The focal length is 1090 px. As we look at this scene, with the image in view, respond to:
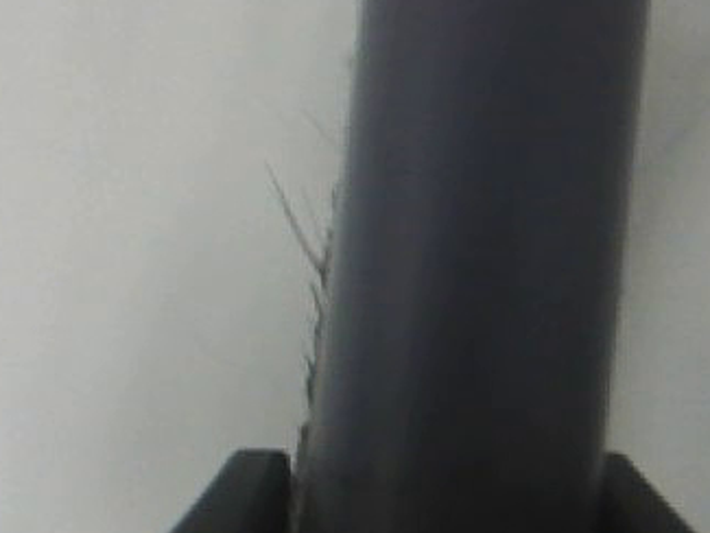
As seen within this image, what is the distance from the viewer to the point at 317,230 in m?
0.22

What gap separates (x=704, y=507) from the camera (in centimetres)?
23.0

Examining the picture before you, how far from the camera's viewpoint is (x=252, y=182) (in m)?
0.21

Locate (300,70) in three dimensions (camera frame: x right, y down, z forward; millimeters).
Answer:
(-11, -38, 213)

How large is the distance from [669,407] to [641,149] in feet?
0.18

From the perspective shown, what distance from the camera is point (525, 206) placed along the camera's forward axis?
0.310 ft

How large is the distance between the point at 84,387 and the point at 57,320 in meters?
0.01

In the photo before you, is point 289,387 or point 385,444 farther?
point 289,387

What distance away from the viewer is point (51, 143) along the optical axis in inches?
8.25

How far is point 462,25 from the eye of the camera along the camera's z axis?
0.10 meters

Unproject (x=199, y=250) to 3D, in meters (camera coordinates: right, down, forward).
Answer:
(-0.030, -0.003, 0.215)

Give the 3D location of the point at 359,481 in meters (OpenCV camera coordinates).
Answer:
(0.000, 0.019, 0.097)

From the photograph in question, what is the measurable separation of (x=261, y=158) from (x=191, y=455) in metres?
0.06

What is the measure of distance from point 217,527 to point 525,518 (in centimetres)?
2.7

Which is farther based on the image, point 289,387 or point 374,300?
point 289,387

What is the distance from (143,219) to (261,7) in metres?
0.05

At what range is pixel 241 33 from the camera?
21.1cm

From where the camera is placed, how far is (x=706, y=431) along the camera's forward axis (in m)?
0.23

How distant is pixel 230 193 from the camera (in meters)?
0.21

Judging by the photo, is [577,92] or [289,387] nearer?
[577,92]

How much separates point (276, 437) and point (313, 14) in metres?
0.08
